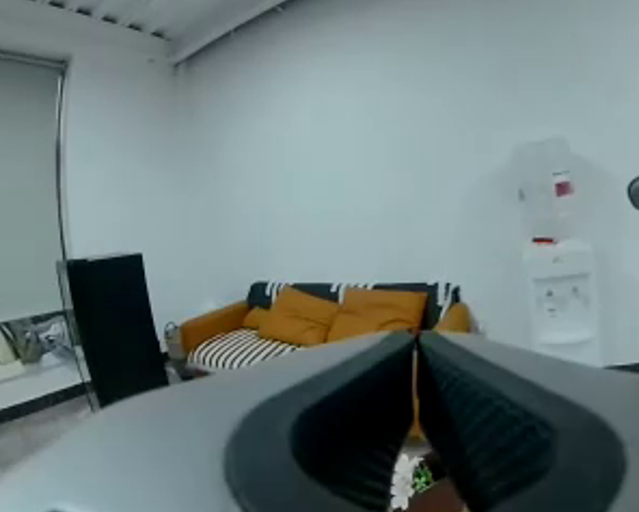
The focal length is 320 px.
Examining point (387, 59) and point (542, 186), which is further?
point (387, 59)

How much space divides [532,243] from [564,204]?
0.243 m

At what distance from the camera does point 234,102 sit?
270.8 centimetres

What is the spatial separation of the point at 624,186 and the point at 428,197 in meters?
1.098

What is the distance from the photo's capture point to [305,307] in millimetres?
2277

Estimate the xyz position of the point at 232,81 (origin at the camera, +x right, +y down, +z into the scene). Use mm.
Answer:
(-851, -1498, 2691)

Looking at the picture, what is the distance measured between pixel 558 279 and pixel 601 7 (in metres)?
1.484

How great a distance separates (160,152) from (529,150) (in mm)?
3179

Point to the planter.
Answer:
[417, 476]

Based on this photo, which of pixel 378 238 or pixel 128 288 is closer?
pixel 128 288

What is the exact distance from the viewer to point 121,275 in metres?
1.772

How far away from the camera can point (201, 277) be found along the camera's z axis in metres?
3.371

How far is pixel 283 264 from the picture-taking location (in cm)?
263.9

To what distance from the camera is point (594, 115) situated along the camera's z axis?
1.138 metres

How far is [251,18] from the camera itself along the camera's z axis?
228.0 centimetres

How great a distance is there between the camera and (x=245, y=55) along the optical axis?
255.0cm

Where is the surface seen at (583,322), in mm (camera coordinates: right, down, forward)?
(1142, 373, 1182)

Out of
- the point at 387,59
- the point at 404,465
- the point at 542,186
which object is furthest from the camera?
the point at 387,59
